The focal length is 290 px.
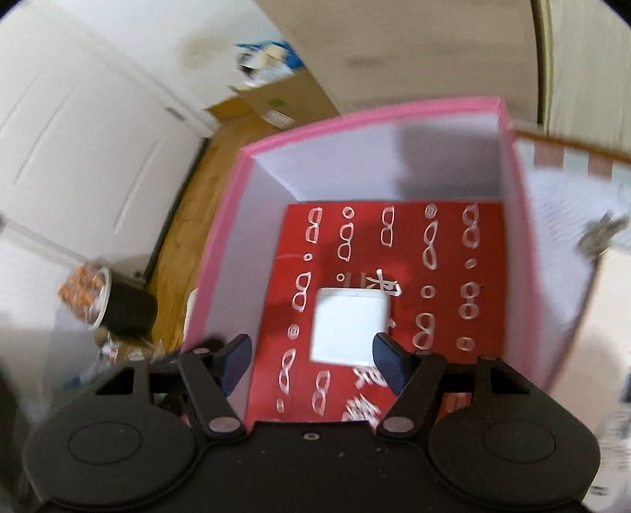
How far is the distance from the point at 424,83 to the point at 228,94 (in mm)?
998

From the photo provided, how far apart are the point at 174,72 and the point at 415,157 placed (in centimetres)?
133.9

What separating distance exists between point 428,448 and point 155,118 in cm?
144.8

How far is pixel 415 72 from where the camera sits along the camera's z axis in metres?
0.439

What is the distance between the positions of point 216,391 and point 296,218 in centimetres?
22.6

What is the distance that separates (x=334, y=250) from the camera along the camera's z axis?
25.8 cm

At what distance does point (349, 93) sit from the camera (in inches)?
22.04

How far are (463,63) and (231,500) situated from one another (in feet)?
1.988

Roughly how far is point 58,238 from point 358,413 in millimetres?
1188

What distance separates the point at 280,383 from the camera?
235 mm

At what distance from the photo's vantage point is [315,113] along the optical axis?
2.530ft

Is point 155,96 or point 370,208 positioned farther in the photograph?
point 155,96

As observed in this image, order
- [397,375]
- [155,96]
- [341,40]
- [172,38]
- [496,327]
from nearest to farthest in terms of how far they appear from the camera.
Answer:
1. [397,375]
2. [496,327]
3. [341,40]
4. [172,38]
5. [155,96]

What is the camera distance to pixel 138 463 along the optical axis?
0.040 m

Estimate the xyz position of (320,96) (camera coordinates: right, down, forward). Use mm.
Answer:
(27, -473, 680)

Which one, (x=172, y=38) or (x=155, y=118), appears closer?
(x=172, y=38)

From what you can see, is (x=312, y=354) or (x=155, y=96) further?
(x=155, y=96)

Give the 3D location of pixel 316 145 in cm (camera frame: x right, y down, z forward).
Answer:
(0.5, -10.5, 22.5)

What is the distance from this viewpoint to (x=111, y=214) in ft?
3.228

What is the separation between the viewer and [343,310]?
227mm

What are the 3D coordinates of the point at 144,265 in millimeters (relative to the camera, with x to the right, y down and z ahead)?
(-724, -36, 1140)

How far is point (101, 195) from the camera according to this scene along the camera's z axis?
0.937 metres

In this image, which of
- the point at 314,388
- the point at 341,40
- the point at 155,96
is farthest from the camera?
the point at 155,96
